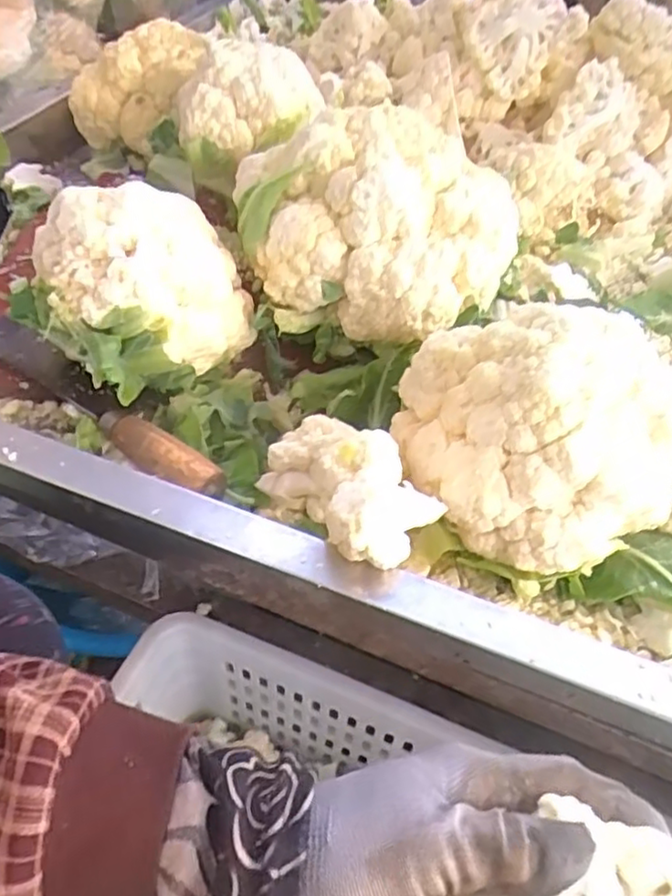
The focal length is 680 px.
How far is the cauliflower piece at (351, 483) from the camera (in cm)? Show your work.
Edges: (267, 451), (410, 555)
Real size ≈ 10.9 cm
Size in the image = √((410 - 267)² + (555 - 451)²) = 177 px
Depth = focal length · real size / size in the image = 680 · 10.9 / 177 = 41.9 cm
